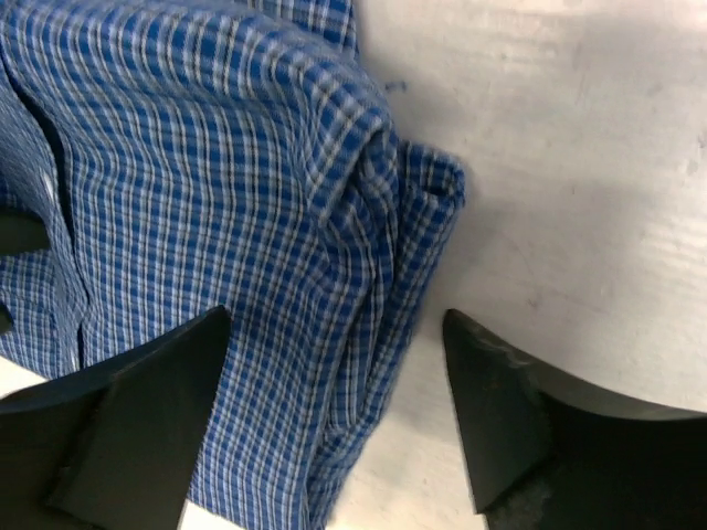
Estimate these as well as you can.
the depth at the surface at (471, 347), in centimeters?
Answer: The surface at (471, 347) has a depth from the camera of 11.4cm.
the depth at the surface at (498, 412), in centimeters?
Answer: The surface at (498, 412) has a depth from the camera of 9.3cm.
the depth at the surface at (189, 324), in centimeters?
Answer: The surface at (189, 324) has a depth from the camera of 12.4cm.
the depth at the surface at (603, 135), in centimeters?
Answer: The surface at (603, 135) has a depth from the camera of 10.8cm.
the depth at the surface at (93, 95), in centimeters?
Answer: The surface at (93, 95) has a depth from the camera of 13.7cm.
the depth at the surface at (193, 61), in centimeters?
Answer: The surface at (193, 61) has a depth from the camera of 11.4cm.
